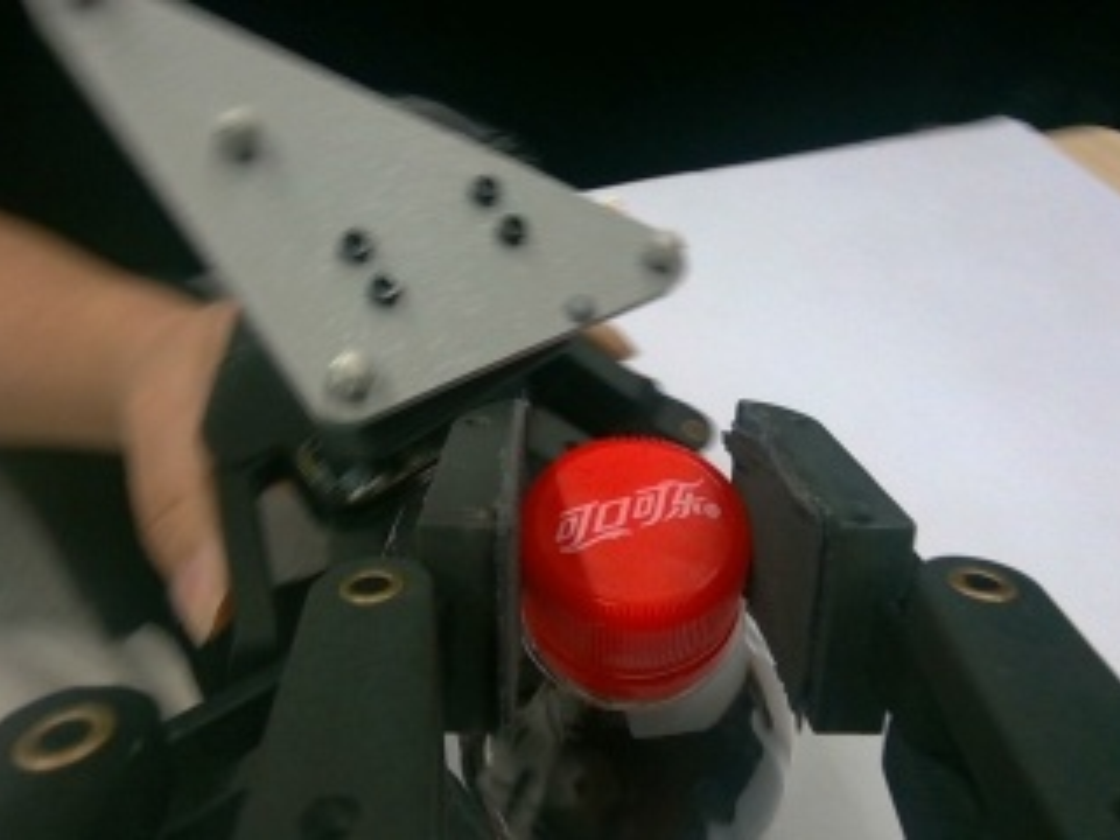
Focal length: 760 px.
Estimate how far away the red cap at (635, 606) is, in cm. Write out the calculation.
True size ≈ 3.1 cm
Endpoints: (635, 439), (635, 698)
Size in pixels = 698 − 439 = 259 px
Distance = focal length × true size / size in pixels = 760 × 3.1 / 259 = 9.1 cm
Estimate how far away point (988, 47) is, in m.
1.315
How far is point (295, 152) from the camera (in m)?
0.102
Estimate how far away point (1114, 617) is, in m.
0.294
